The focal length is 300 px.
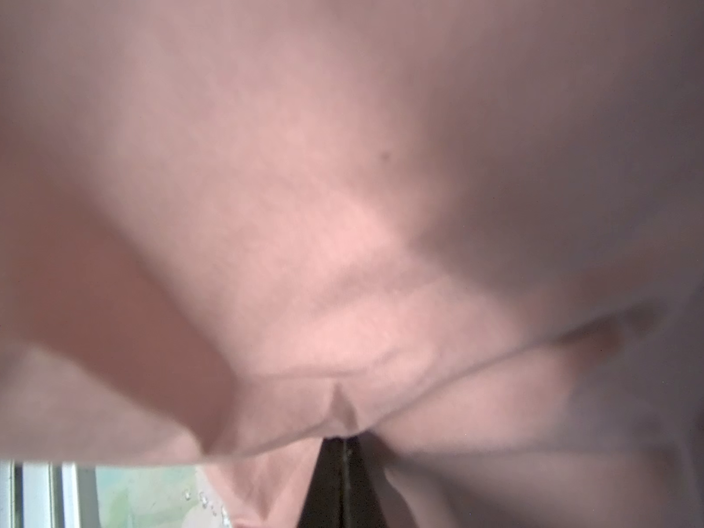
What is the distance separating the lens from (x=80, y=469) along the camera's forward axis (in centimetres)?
14.2

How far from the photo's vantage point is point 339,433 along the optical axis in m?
0.09

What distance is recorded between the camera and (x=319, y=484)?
0.07 meters

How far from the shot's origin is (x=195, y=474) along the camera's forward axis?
127 millimetres

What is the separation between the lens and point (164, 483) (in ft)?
0.43

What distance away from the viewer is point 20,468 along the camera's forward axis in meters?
0.15

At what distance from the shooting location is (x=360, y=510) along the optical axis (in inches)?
2.42

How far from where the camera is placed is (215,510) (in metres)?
0.12

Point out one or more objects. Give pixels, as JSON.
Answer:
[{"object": "pink fabric", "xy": [318, 229]}]
